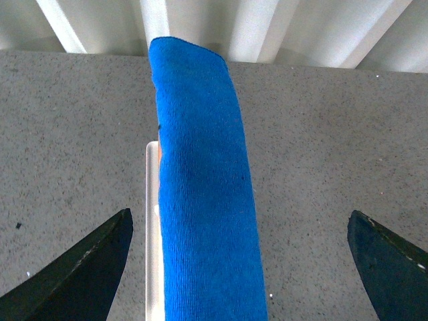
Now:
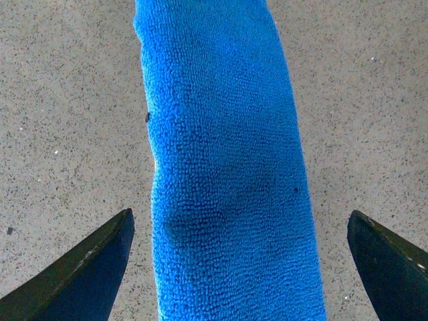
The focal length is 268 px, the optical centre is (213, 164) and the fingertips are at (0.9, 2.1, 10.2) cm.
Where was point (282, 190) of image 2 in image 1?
[234, 176]
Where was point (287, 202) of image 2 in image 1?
[237, 184]
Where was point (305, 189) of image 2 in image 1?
[249, 181]
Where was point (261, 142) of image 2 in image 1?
[222, 148]
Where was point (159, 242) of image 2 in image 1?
[164, 190]
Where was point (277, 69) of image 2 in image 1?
[233, 110]
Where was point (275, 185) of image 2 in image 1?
[231, 170]
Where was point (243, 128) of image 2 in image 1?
[212, 138]
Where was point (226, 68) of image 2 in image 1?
[203, 105]
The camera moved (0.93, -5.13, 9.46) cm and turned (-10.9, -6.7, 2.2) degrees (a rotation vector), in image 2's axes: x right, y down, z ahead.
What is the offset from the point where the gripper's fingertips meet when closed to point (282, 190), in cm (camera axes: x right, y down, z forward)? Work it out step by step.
Match in image 1: (234, 176)
Lens distortion: small
With the camera's turn undone = (234, 176) rotated by (10.9, 6.7, -2.2) degrees = (266, 123)
Disparity in y = 123 - 190 = -67 px
Pixels from centre = 123 - 164 = -41 px
Depth = (focal length * move down - pixels from centre * move ahead) / disparity = (268 * (-5.13) - (-41) * 9.46) / (-67) = (-1374.84 - (-387.86)) / (-67) = -986.98 / (-67) = 14.7 cm
Right of the camera = (x - centre x) * depth / focal length = (282 - 213) * 14.7 / 268 = 3.8 cm
Down from the camera = (y - centre y) * depth / focal length = (190 - 164) * 14.7 / 268 = 1.4 cm
From the fingertips = (right, down, depth) - fingertips = (3.8, 1.4, 14.7) - (0.9, 2.1, 10.2) = (2.9, -0.7, 4.5) cm
Would closing now pinch that exact spot? no
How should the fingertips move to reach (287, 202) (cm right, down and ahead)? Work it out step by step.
Match in image 1: (237, 184)
Lens distortion: small
With the camera's turn undone = (237, 184) rotated by (10.9, 6.7, -2.2) degrees = (269, 131)
Disparity in y = 131 - 202 = -71 px
Pixels from centre = 131 - 164 = -33 px
Depth = (focal length * move down - pixels from centre * move ahead) / disparity = (268 * (-5.13) - (-33) * 9.46) / (-71) = (-1374.84 - (-312.18)) / (-71) = -1062.66 / (-71) = 15.0 cm
Right of the camera = (x - centre x) * depth / focal length = (287 - 213) * 15.0 / 268 = 4.1 cm
Down from the camera = (y - centre y) * depth / focal length = (202 - 164) * 15.0 / 268 = 2.1 cm
From the fingertips = (right, down, depth) - fingertips = (4.1, 2.1, 15.0) - (0.9, 2.1, 10.2) = (3.2, 0.0, 4.8) cm
Would closing now pinch that exact spot? no
